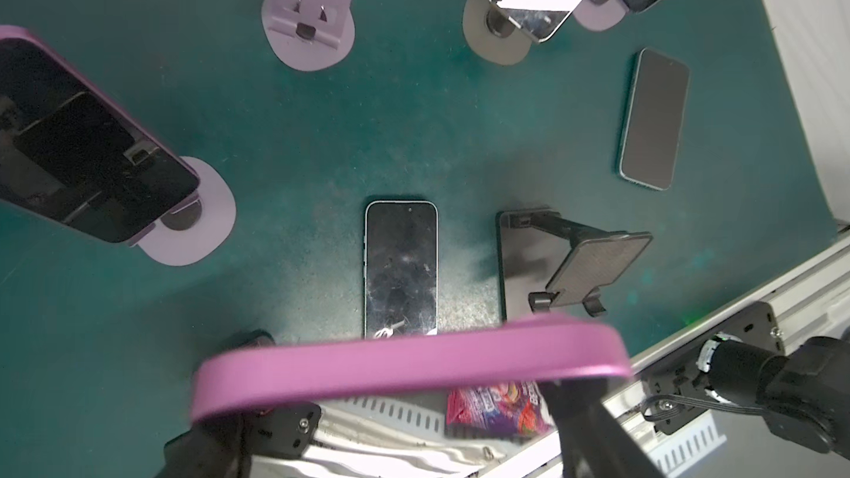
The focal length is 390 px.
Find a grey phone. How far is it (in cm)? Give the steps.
Location: (656, 108)
Opposite edges: (642, 185), (665, 55)
Size in pixels = sqrt((665 - 642)^2 + (185 - 55)^2) = 132 px
Actual size ≈ 14.9 cm
Distance from the camera = focal length * actual size / size in pixels = 390 * 14.9 / 132 = 44.0 cm
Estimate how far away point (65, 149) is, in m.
0.201
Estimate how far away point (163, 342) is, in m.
0.328
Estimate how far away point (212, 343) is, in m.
0.337
